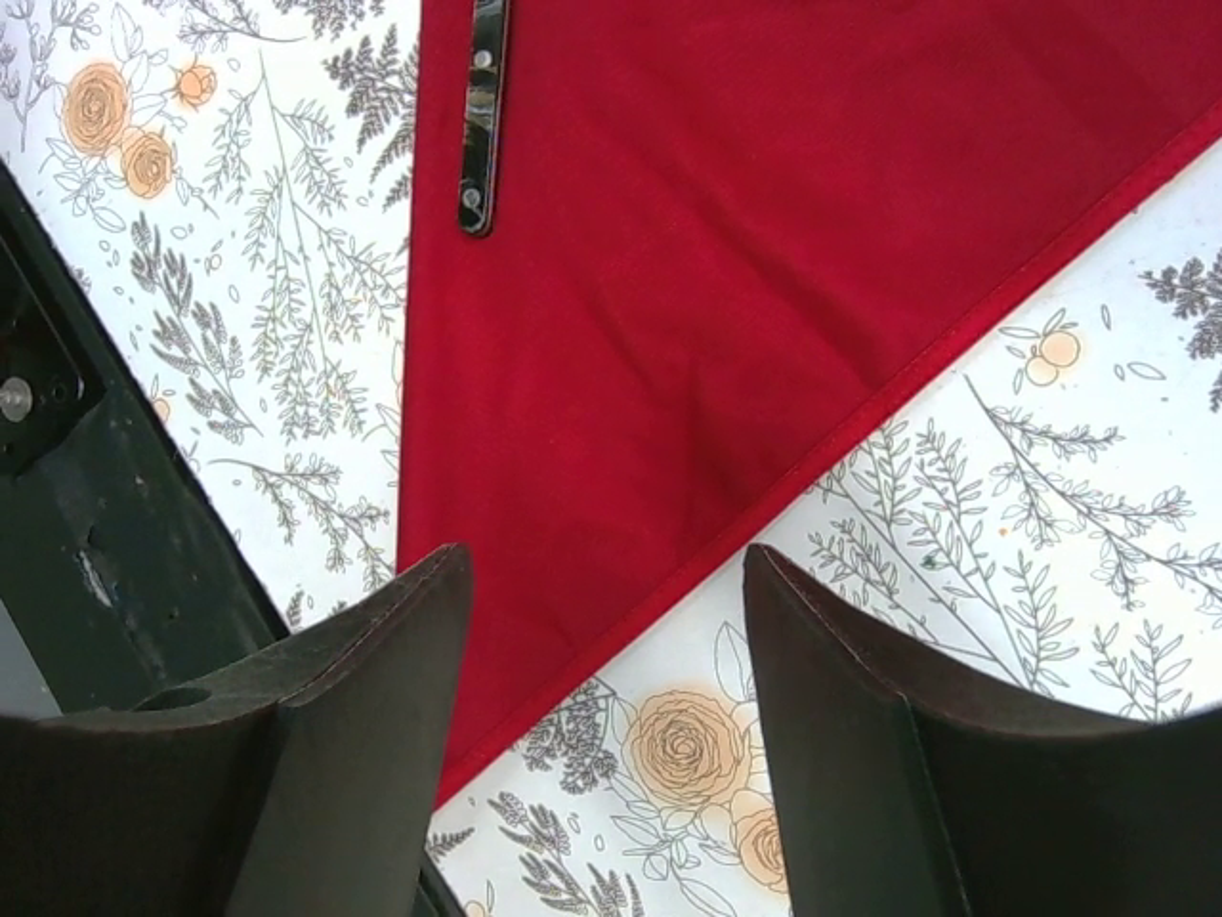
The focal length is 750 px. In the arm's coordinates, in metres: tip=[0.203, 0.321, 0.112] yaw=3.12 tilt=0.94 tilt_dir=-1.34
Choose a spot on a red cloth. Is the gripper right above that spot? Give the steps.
Red cloth: at (774, 205)
Where the gripper would land: (703, 535)
Gap right in the image ≈ 0.023 m
Gap up in the image ≈ 0.102 m
Image right, in the arm's axes = (cos(yaw), sin(yaw)) = (cos(3.12), sin(3.12)) = (-1.000, 0.022)
Image up, in the arm's axes = (-sin(yaw), cos(yaw)) = (-0.022, -1.000)
Move = gap right · image right + gap up · image up = 0.023 · (-1.000, 0.022) + 0.102 · (-0.022, -1.000) = (-0.025, -0.101) m
Goal = tip + move = (0.203, 0.321) + (-0.025, -0.101) = (0.178, 0.220) m
Distance to move = √((-0.025)² + (-0.101)²) = 0.104 m
Lined up (within 0.02 m)? 0.104 ≥ 0.02, so no
